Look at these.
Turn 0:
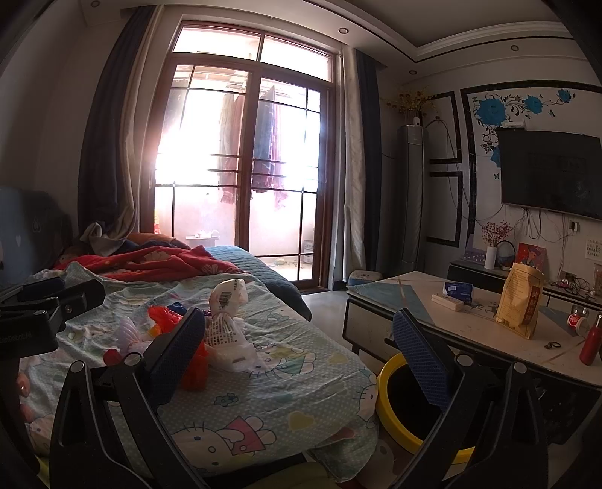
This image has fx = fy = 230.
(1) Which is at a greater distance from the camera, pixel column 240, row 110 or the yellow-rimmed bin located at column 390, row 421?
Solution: Looks like pixel column 240, row 110.
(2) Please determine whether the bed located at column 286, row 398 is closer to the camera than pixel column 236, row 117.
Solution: Yes.
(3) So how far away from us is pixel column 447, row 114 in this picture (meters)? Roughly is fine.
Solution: The depth is 1.9 m.
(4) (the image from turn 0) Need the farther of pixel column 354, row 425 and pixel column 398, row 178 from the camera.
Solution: Probably pixel column 398, row 178.
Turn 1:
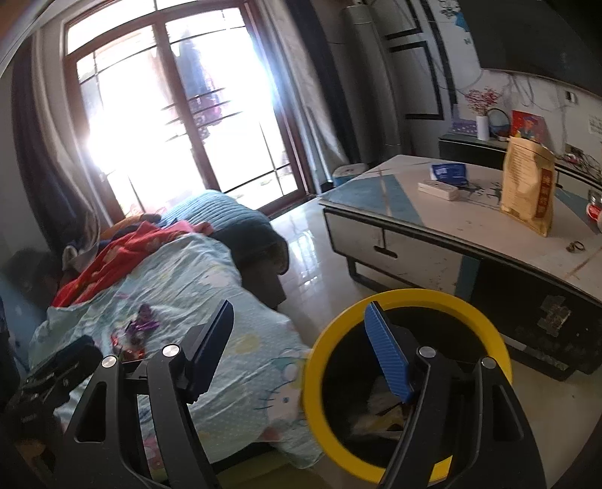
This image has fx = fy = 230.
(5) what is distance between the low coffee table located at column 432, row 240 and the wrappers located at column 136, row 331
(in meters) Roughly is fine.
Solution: About 0.7 m.
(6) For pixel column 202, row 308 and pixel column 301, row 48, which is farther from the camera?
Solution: Pixel column 301, row 48, it's more distant.
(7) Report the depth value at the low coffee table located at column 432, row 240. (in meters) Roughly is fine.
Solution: 0.6 m or so.
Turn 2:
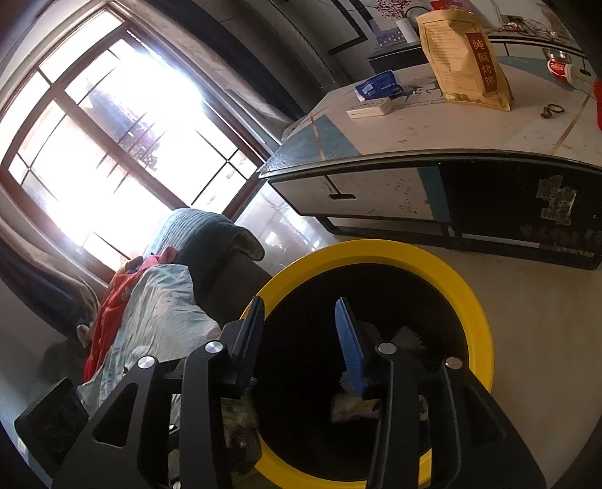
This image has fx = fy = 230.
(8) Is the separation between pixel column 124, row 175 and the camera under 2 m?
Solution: Yes.
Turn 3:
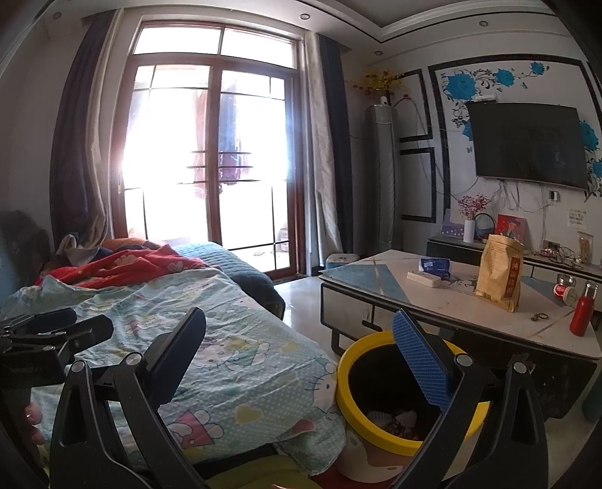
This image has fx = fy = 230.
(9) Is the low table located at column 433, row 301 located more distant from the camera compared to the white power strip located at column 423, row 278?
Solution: No.
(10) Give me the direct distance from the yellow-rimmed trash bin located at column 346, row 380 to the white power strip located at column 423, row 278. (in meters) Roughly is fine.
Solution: Straight line: 0.7 m.
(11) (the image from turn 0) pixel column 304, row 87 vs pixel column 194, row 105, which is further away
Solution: Pixel column 304, row 87 is further away.
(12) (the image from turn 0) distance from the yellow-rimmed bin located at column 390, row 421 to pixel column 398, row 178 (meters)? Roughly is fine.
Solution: It's about 2.4 m.
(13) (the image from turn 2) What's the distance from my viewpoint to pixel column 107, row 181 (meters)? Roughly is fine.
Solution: 1.3 m or so.
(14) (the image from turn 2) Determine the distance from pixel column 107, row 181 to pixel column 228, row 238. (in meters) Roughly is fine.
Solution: It's about 1.4 m.
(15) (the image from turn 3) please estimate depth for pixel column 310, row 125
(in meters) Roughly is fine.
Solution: Looks like 2.0 m.
